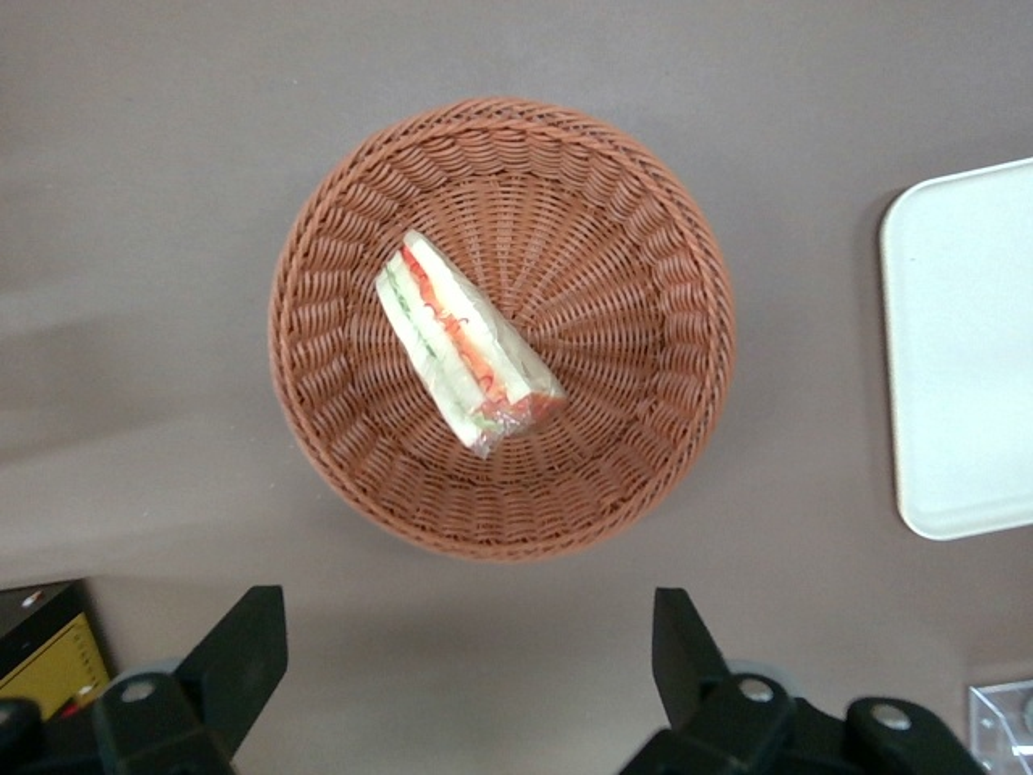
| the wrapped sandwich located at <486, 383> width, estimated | 57 millimetres |
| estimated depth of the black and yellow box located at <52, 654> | 458 millimetres |
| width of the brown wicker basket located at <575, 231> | 288 millimetres |
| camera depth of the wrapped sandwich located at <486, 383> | 331 millimetres |
